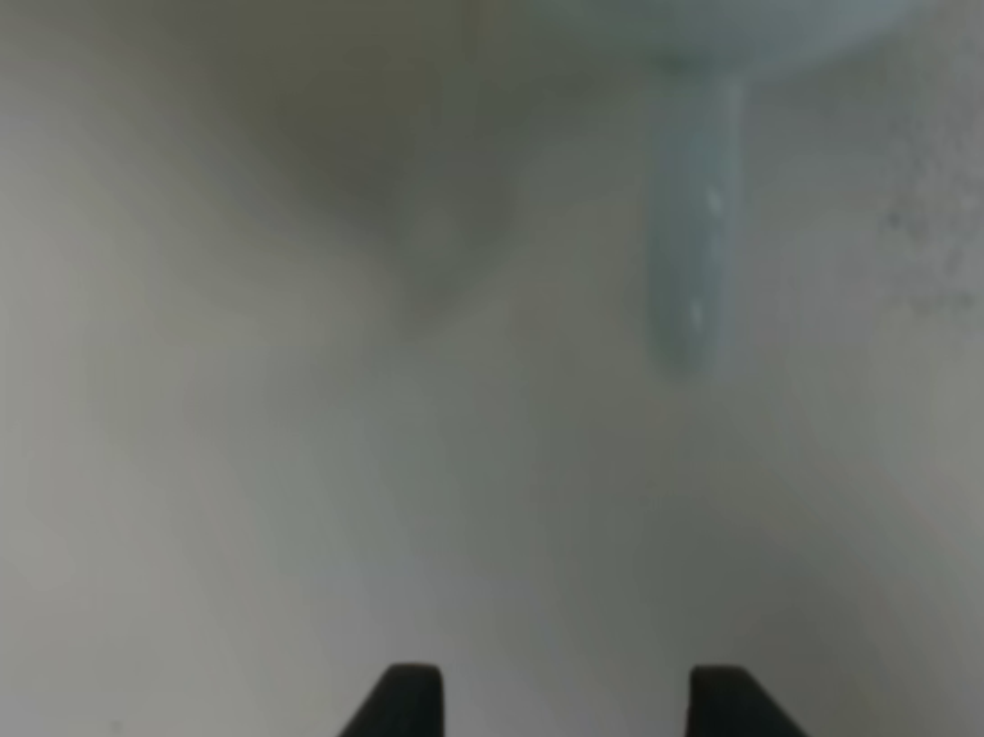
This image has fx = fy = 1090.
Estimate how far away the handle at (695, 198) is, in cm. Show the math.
Physical size ≈ 4.8 cm
Edge pixels: (686, 370), (702, 68)
Size in pixels = √((702 - 686)² + (370 - 68)²) = 302 px
Distance = focal length · physical size / size in pixels = 1090 · 4.8 / 302 = 17.3 cm
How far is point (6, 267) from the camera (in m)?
0.197
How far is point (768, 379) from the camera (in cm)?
18.4
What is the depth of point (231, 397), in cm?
19.9
